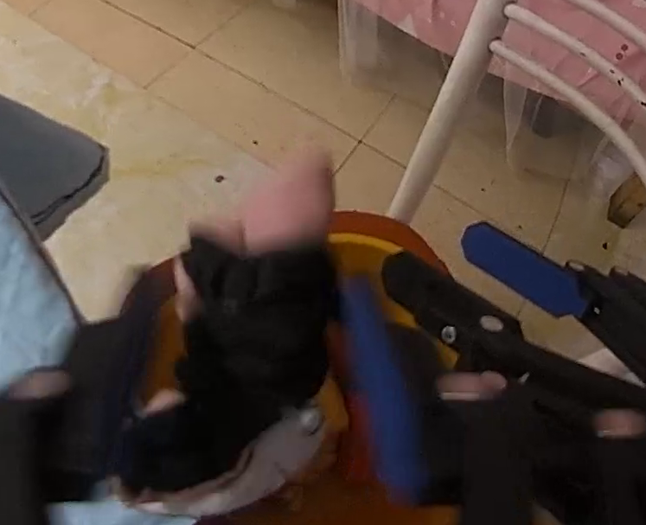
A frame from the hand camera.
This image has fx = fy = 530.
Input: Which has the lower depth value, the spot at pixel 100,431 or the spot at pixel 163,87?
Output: the spot at pixel 100,431
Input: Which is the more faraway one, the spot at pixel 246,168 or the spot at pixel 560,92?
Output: the spot at pixel 246,168
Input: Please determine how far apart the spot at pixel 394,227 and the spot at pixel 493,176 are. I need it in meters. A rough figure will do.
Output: 0.72 meters
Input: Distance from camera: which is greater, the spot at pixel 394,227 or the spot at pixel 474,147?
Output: the spot at pixel 474,147
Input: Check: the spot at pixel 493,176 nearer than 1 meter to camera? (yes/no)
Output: no
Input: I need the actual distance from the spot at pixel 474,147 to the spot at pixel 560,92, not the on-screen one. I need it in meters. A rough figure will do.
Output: 0.90 meters
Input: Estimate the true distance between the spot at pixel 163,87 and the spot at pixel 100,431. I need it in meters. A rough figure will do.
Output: 1.25 meters
